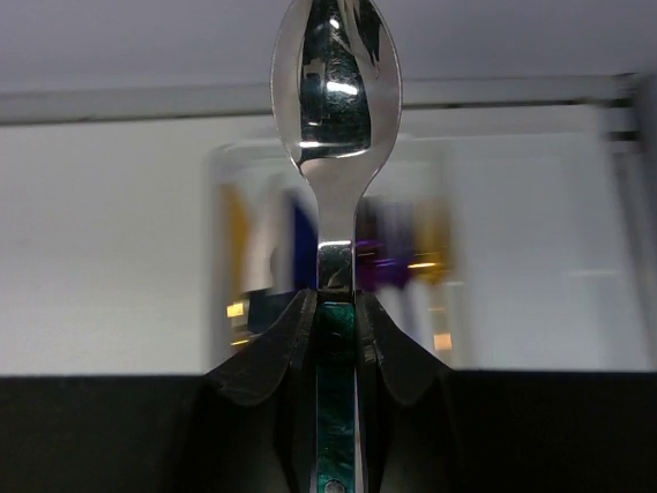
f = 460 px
From where this photo was taken, how far away is the spot at pixel [557, 312]? I need it in centimetres.
The estimated depth of the spot at pixel [557, 312] from the camera is 31.4 cm.

What is the direct line distance between the spot at pixel [366, 334] and the spot at pixel [119, 301]? I need it in centimetres.
A string stretched from the spot at pixel [366, 334] to the spot at pixel [119, 301] would measure 26.1 cm.

Checking: how far is the spot at pixel [222, 0] from my camera right now? I need it in centimetres.
From the lens, the spot at pixel [222, 0] is about 26.4 cm away.

Camera-to-spot at pixel [129, 155] range? I need it in centimetres.
The camera sees the spot at pixel [129, 155] at a depth of 33.6 cm.

